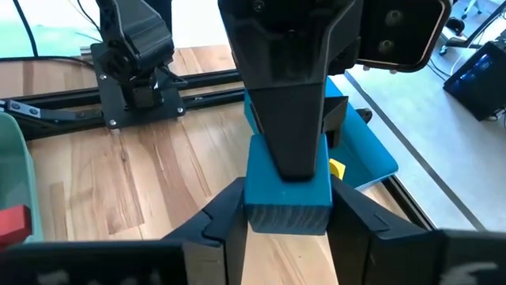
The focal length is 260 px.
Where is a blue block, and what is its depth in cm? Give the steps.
Position in the image: (288, 206)
Endpoints: (245, 184), (330, 185)
Size in the image = √((330 - 245)² + (185 - 184)²) = 85 px
Real size ≈ 2.9 cm
Distance = focal length × real size / size in the image = 260 × 2.9 / 85 = 8.9 cm
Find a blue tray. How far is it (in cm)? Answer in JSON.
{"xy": [360, 153], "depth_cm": 49.0}
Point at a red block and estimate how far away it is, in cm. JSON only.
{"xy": [14, 216], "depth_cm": 29.0}
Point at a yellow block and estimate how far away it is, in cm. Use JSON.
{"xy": [337, 167], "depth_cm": 44.2}
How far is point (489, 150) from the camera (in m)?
2.06
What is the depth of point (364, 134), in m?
0.48
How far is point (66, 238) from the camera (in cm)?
31.9
